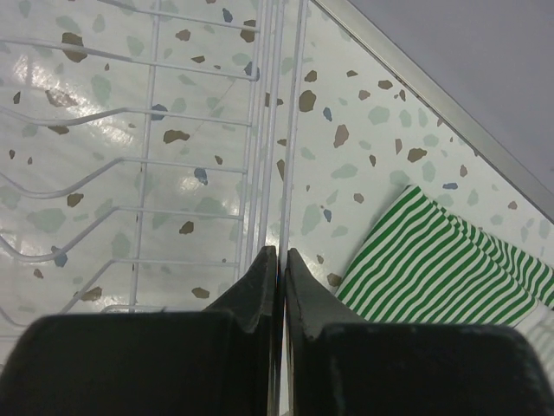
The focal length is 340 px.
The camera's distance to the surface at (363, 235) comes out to 0.299 m.
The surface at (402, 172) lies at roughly 0.305 m from the camera.
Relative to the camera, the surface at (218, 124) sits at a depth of 0.267 m.
